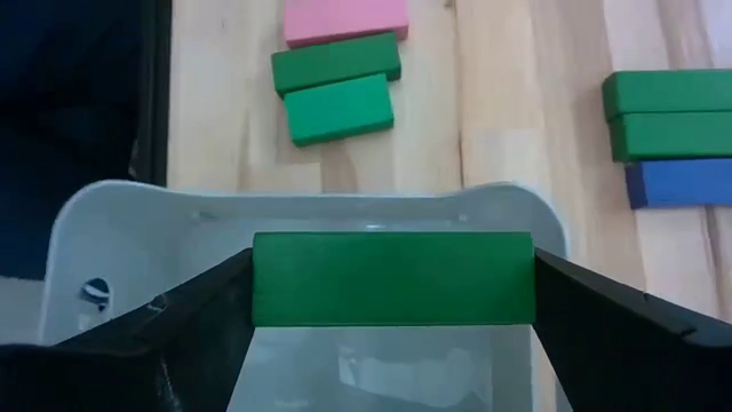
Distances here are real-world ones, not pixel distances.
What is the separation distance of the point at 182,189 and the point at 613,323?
228 mm

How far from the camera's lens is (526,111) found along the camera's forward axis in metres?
0.219

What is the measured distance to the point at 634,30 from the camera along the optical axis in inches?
8.68

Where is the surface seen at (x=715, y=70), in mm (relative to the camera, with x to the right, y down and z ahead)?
(192, -72, 201)

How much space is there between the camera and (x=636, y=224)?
0.673ft

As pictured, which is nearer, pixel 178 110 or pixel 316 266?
pixel 316 266

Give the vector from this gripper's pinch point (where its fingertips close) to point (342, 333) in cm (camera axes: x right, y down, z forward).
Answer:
(-2.2, 5.3, 9.6)

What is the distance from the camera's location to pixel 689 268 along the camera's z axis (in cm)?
20.0

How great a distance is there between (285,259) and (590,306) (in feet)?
0.229

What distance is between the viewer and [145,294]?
0.572ft

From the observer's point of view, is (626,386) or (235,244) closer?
(626,386)

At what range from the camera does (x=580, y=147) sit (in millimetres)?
214

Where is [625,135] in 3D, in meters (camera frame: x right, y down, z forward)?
(0.142, -0.037, 0.200)

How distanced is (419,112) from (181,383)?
0.632ft

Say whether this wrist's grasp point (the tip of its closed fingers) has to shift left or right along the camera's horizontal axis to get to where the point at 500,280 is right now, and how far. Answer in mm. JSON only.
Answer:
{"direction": "right", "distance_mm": 24}

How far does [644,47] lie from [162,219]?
28.4 centimetres

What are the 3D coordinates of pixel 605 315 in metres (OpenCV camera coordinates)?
(0.048, 0.022, 0.073)

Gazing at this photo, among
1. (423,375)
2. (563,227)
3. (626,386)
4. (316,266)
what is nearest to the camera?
(626,386)

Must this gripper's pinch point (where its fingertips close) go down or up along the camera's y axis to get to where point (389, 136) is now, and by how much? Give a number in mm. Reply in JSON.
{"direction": "up", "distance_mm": 59}

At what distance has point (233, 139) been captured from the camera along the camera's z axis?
0.760 ft

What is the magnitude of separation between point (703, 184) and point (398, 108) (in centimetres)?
16.7

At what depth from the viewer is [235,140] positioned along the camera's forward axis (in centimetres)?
23.2

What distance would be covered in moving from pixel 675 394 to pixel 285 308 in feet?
0.254

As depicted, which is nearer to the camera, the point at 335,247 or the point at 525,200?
the point at 335,247

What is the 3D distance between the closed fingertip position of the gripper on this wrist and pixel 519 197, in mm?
66

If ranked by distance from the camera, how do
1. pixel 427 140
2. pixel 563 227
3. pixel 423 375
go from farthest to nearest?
pixel 427 140
pixel 423 375
pixel 563 227

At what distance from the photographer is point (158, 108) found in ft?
0.783
